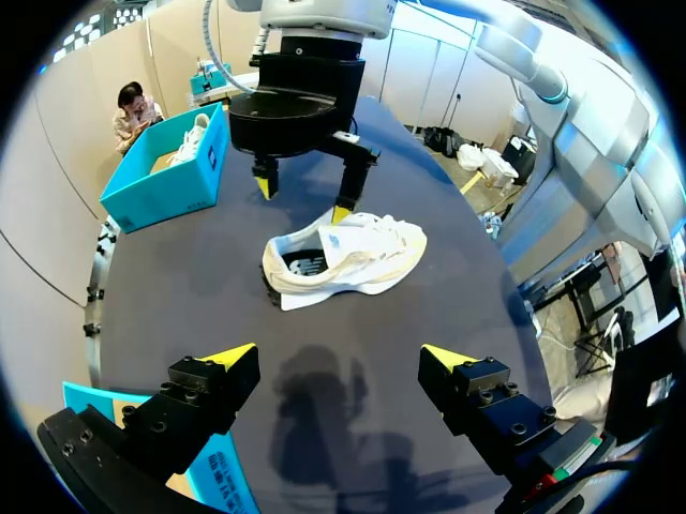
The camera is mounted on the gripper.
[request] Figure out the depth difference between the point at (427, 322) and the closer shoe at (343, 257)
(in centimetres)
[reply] 6.5 centimetres
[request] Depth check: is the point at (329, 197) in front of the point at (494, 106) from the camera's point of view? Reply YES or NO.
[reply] YES
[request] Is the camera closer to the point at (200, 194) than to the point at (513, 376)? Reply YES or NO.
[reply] NO
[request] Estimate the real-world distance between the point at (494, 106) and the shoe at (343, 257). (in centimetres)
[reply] 291.0 centimetres
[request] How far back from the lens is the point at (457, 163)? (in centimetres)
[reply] 203.8 centimetres
